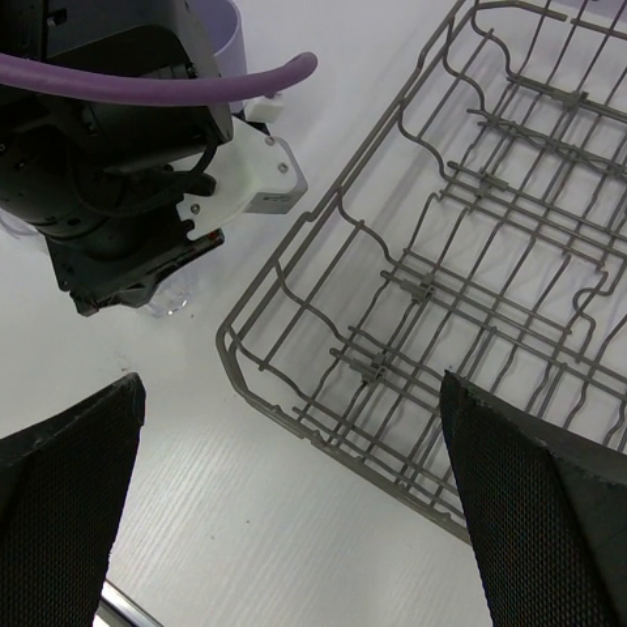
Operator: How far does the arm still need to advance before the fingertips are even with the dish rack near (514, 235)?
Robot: Around 10.2 in forward.
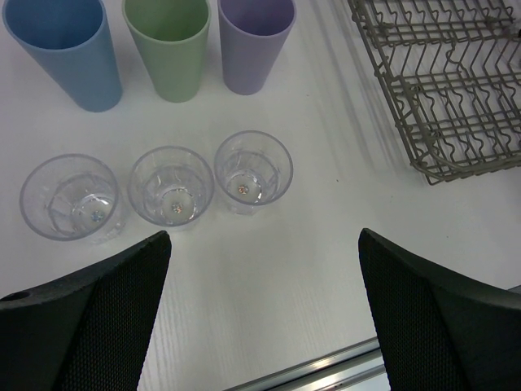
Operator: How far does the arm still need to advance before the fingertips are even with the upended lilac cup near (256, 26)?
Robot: Around 13.7 in forward.
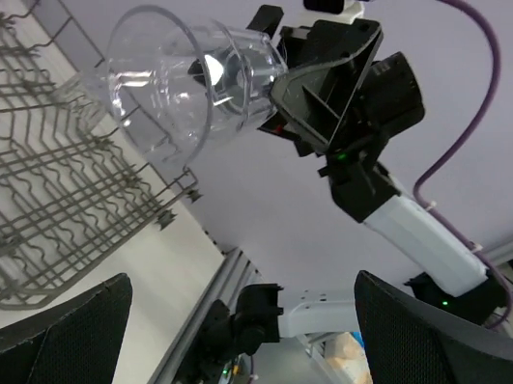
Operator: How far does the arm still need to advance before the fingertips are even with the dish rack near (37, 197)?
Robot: Around 10.8 in forward.
